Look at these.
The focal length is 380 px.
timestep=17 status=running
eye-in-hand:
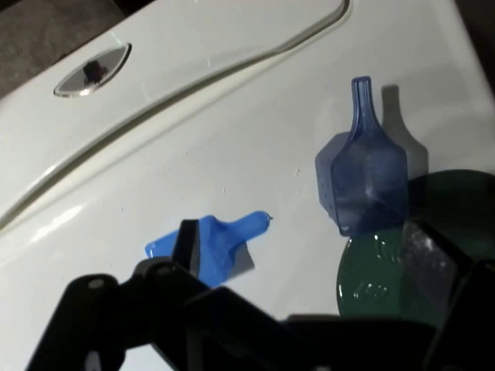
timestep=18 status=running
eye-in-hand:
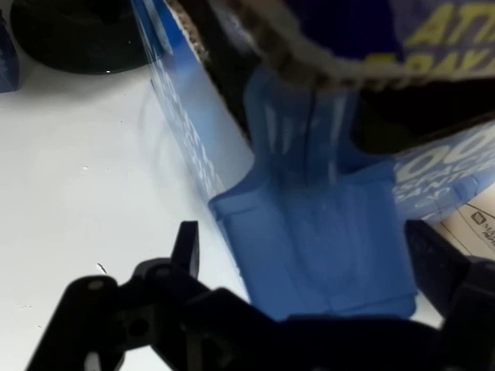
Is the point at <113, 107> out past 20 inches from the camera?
No.

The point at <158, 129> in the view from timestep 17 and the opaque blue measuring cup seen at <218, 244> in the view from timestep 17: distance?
4.9 inches.

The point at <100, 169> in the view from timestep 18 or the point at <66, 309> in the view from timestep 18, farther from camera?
The point at <100, 169> in the view from timestep 18.

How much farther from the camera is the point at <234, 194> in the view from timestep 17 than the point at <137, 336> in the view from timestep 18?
10.6 inches.

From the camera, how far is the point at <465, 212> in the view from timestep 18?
14.2 inches.

